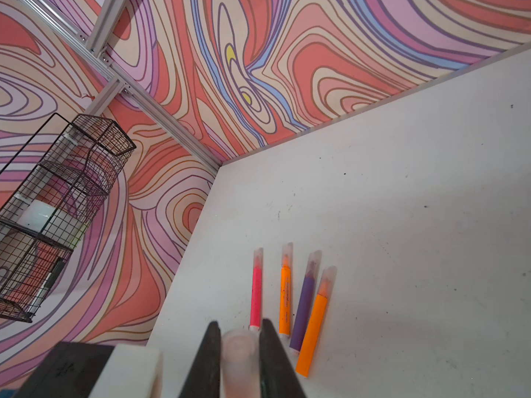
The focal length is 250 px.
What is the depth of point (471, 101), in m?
0.354
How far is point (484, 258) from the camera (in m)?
0.255
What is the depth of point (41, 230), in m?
0.400
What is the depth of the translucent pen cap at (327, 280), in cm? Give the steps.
Real size ≈ 4.2 cm
Edges: (323, 296), (331, 266)
Size in pixels = √((331 − 323)² + (296 − 266)²) = 31 px
Depth = focal length × real size ÷ size in pixels = 250 × 4.2 ÷ 31 = 33.9 cm
